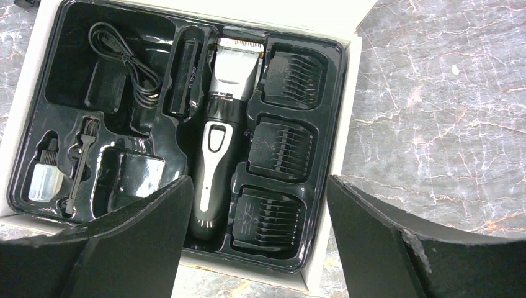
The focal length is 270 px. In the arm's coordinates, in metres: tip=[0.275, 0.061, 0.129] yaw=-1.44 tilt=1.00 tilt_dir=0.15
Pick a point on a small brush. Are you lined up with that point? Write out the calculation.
Small brush: at (92, 123)
Going straight down, the gripper lands at: (263, 180)
Offset right in the image: about -0.147 m
Offset up in the image: about 0.049 m
Image right, in the arm's axes = (cos(yaw), sin(yaw)) = (cos(-1.44), sin(-1.44)) = (0.130, -0.991)
Image up, in the arm's axes = (-sin(yaw), cos(yaw)) = (0.991, 0.130)
Move = offset right * image right + offset up * image up = -0.147 * (0.130, -0.991) + 0.049 * (0.991, 0.130) = (0.029, 0.152) m
New position = tip + move = (0.275, 0.061) + (0.029, 0.152) = (0.304, 0.213) m
Length of the move = sqrt(0.029^2 + 0.152^2) = 0.155 m
Lined up (within 0.02 m)? 0.155 >= 0.02, so no
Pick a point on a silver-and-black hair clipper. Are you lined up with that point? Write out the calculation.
Silver-and-black hair clipper: at (240, 54)
Going straight down, the gripper lands at: (263, 180)
Offset right in the image: about -0.021 m
Offset up in the image: about 0.113 m
Image right, in the arm's axes = (cos(yaw), sin(yaw)) = (cos(-1.44), sin(-1.44)) = (0.130, -0.991)
Image up, in the arm's axes = (-sin(yaw), cos(yaw)) = (0.991, 0.130)
Move = offset right * image right + offset up * image up = -0.021 * (0.130, -0.991) + 0.113 * (0.991, 0.130) = (0.109, 0.036) m
New position = tip + move = (0.275, 0.061) + (0.109, 0.036) = (0.384, 0.097) m
Length of the move = sqrt(0.109^2 + 0.036^2) = 0.115 m
Lined up (within 0.02 m)? 0.115 >= 0.02, so no
